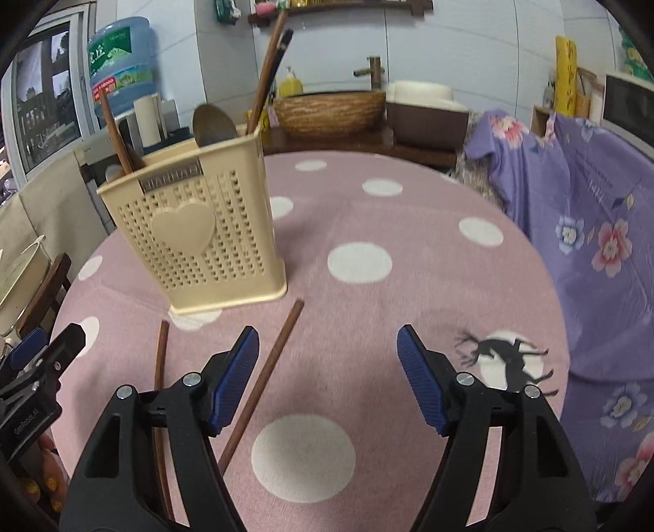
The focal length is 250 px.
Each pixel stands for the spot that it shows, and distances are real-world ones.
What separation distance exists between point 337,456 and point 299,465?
2.6cm

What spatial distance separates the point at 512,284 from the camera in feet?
0.749

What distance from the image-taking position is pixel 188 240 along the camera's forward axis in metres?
0.180

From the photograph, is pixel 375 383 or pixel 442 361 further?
pixel 375 383

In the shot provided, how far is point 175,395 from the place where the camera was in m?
0.060

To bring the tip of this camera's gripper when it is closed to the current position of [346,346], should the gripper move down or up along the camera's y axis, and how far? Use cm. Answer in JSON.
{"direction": "down", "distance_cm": 3.1}

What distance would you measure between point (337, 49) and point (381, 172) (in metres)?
0.777

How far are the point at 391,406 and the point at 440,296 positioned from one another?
119mm

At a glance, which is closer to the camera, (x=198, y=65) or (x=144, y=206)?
(x=144, y=206)

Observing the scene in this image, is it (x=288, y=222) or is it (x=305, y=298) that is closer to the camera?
(x=305, y=298)

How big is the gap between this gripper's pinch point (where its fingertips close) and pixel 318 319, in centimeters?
9.4

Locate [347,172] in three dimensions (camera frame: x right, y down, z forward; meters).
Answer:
(0.039, -0.184, 0.479)

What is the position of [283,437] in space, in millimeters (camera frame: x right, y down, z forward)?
(-31, 121, 144)

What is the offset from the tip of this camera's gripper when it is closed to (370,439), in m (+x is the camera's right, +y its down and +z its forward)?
(0.028, 0.083, 0.010)

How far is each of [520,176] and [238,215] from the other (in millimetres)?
687

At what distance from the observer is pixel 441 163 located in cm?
59.1

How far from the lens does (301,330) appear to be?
21.4 centimetres

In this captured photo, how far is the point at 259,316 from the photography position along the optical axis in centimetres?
22.9

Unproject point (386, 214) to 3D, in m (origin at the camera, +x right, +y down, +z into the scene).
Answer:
(0.082, -0.070, 0.346)

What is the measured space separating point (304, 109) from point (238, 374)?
2.366 feet

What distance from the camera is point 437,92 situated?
1.517 feet

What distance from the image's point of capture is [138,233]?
0.163 metres

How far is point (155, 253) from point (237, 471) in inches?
7.29

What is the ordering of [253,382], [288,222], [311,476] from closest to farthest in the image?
1. [311,476]
2. [253,382]
3. [288,222]

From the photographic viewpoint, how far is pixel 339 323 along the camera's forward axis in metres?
0.218

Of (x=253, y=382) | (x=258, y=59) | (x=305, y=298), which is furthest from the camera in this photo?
(x=258, y=59)

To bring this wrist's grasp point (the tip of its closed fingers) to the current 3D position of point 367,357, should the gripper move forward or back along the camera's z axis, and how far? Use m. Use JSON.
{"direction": "forward", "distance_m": 0.061}
